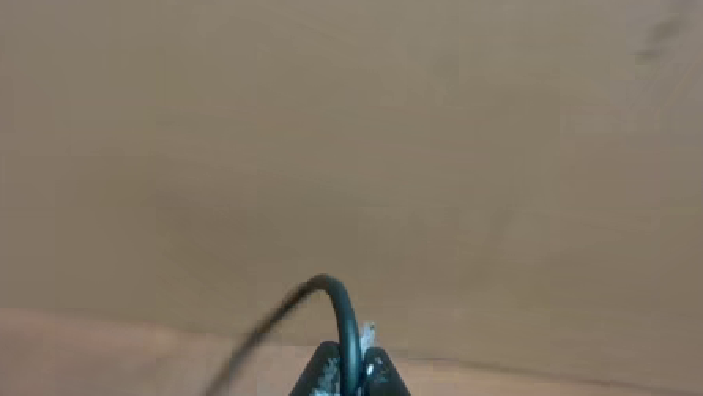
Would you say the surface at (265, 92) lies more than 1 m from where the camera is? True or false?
false

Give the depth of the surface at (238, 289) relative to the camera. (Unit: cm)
Close to 68.7 cm.

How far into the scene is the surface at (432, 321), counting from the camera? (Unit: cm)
Somewhere near 72.8 cm.

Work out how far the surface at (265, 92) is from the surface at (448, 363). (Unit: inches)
Looks like 20.2 in.

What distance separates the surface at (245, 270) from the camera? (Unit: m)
0.663 m or so.

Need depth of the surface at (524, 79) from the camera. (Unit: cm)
Around 49.5 cm.

